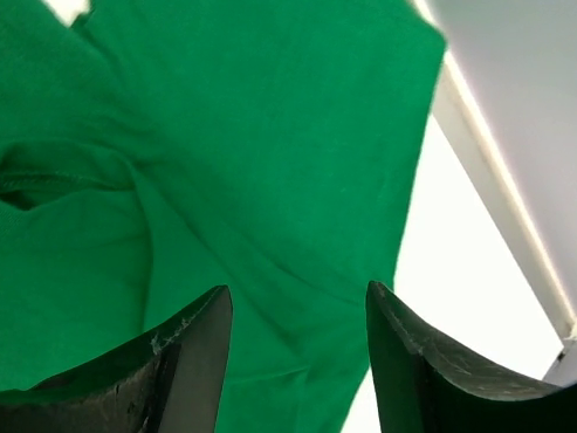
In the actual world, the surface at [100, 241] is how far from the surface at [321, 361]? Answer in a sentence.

The direct distance between the surface at [100, 241] and the surface at [321, 361] works out to 13.2 cm.

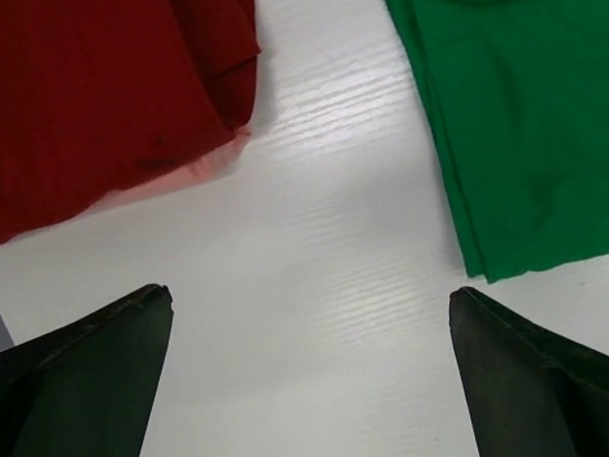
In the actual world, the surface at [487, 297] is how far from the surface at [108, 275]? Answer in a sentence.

The direct distance between the surface at [487, 297] and the surface at [108, 275] works out to 26.3 cm.

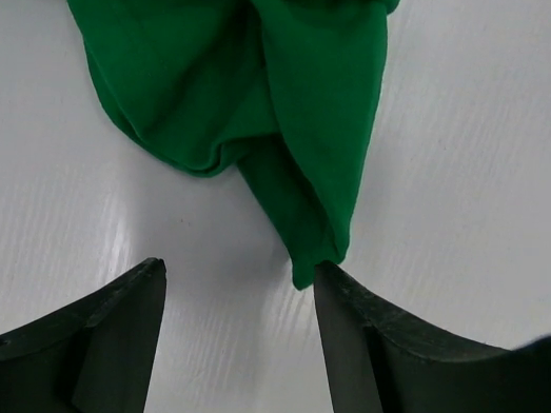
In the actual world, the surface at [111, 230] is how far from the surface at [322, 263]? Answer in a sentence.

The direct distance between the surface at [111, 230] and the surface at [322, 263] works out to 9.1 cm.

